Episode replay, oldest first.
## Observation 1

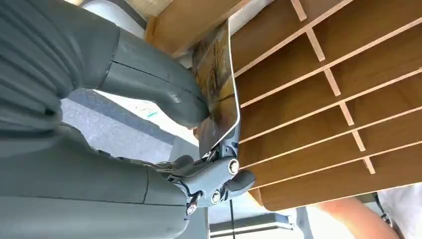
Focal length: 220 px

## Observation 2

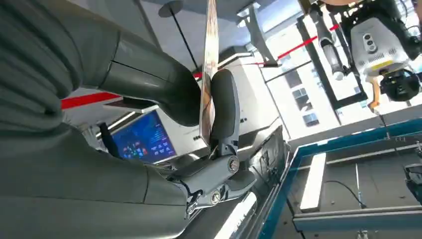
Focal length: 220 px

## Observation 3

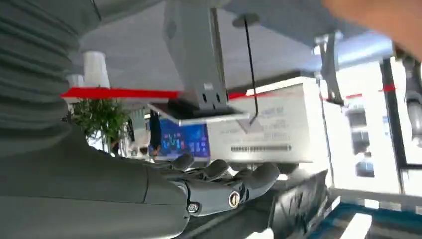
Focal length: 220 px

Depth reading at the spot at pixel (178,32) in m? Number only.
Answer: 1.15
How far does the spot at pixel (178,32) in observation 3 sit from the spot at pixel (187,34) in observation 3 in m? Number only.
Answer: 0.06
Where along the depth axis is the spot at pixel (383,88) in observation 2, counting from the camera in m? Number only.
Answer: 1.54
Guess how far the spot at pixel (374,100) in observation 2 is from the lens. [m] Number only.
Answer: 1.51
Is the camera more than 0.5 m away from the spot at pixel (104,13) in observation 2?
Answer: yep
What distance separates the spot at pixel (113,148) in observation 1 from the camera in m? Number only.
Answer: 2.12
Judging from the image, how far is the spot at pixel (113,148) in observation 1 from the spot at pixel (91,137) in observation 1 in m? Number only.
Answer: 0.25
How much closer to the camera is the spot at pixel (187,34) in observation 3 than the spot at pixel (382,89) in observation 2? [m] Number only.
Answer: 0.41
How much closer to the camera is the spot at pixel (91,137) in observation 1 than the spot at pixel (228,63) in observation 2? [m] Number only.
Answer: 3.22
